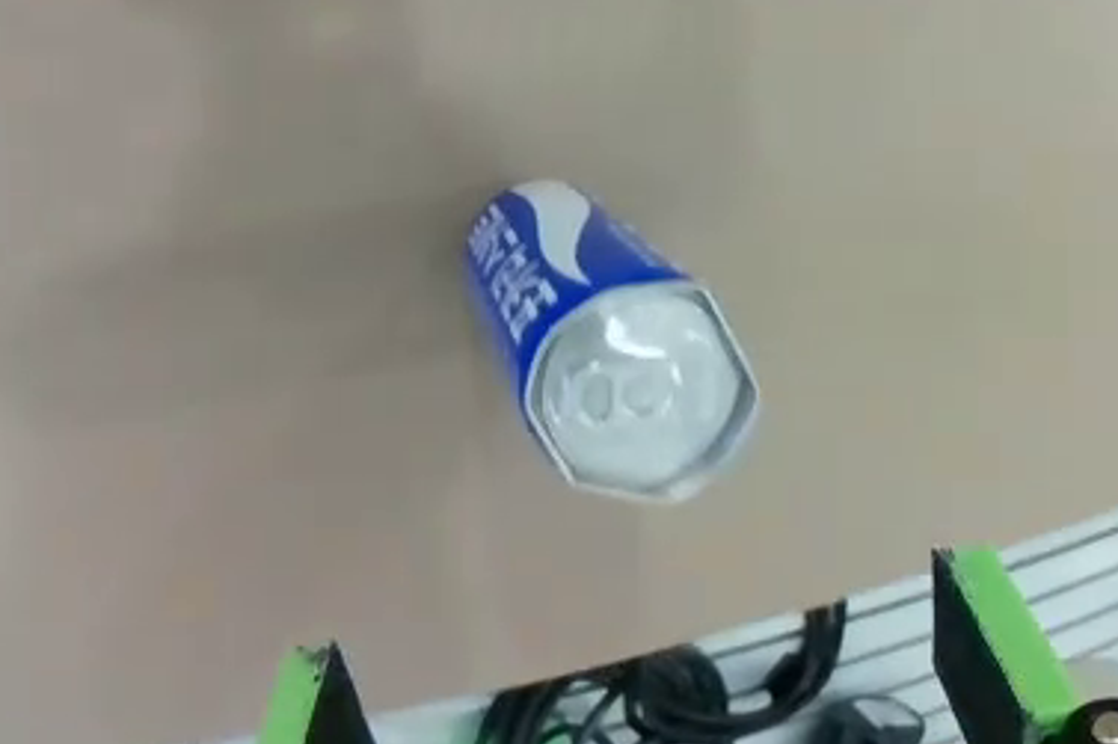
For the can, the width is 4.5 cm.
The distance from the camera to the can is 22.5 cm.
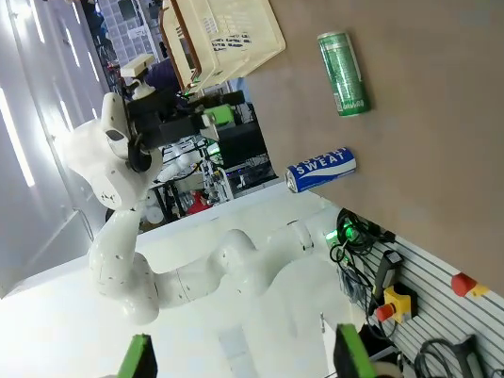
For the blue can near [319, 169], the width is 5.1 cm.
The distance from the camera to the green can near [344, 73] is 45.4 cm.
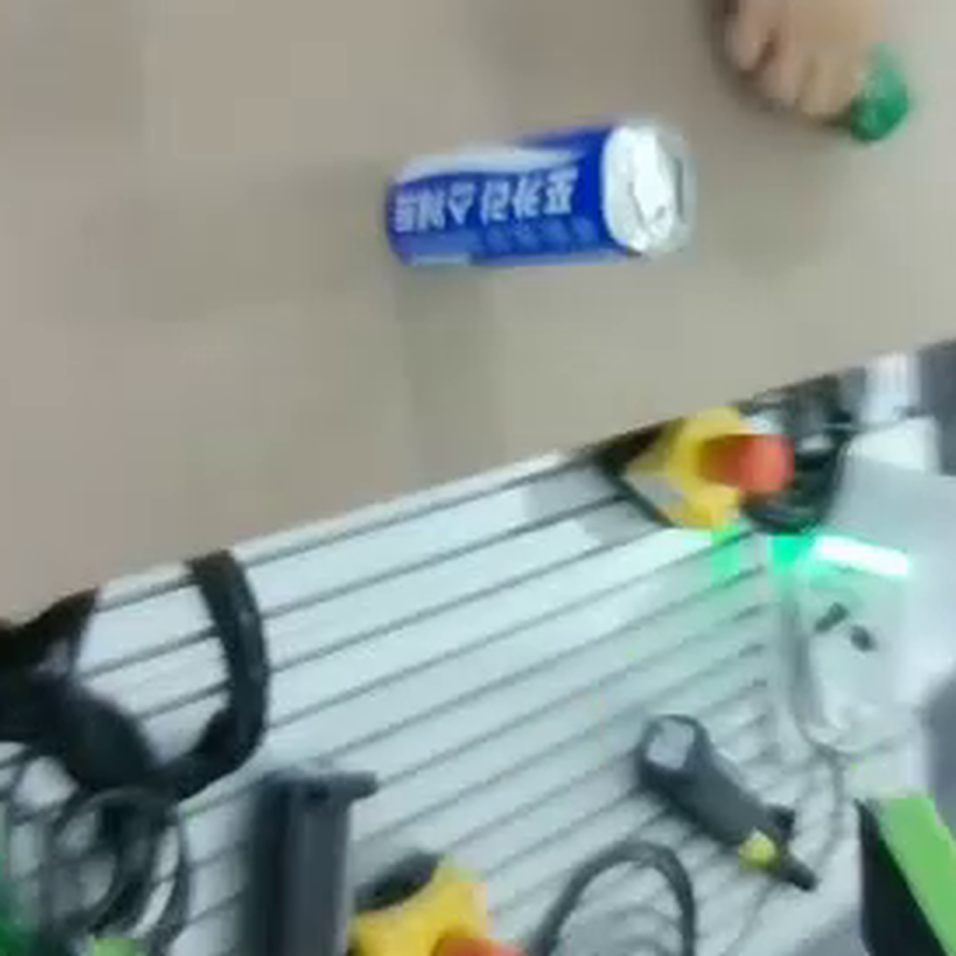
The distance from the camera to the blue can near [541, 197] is 46.7 cm.
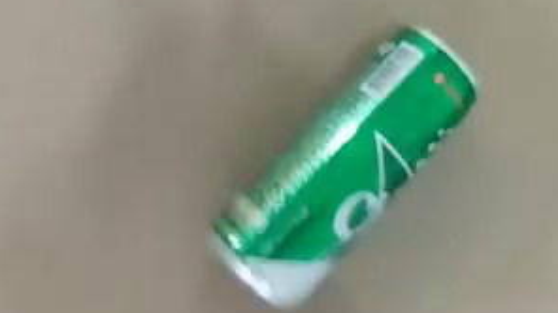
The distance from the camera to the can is 28.7 cm.
